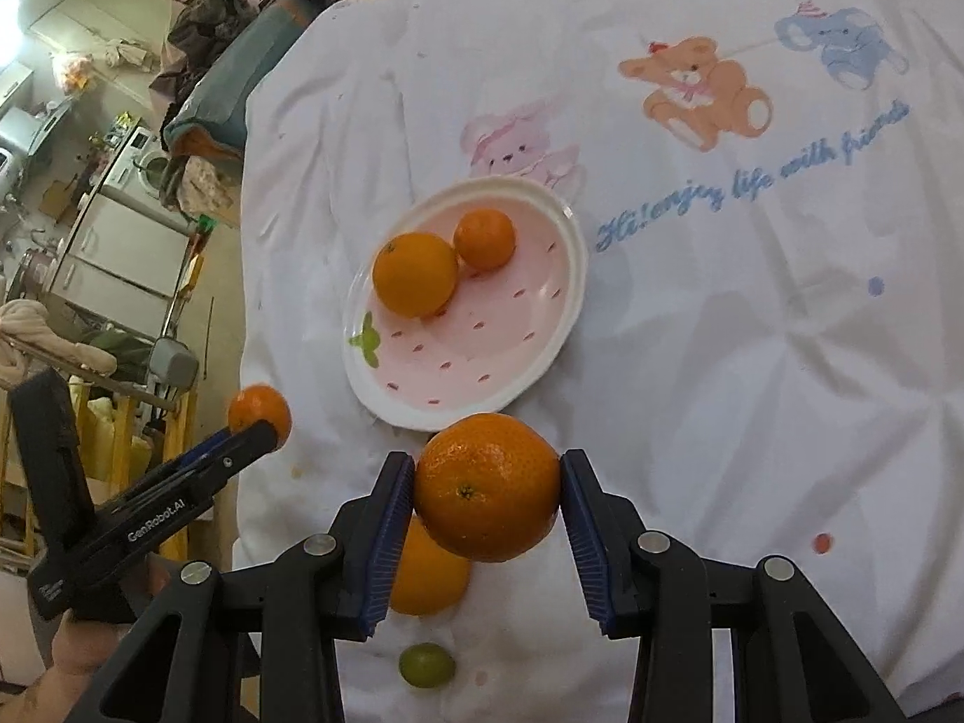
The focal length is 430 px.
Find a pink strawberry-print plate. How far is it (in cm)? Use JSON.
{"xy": [431, 372], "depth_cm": 30.8}
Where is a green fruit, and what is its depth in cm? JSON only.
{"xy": [424, 666], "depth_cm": 20.2}
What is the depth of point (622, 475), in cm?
20.9
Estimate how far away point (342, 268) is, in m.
0.379
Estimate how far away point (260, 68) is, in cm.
51.8
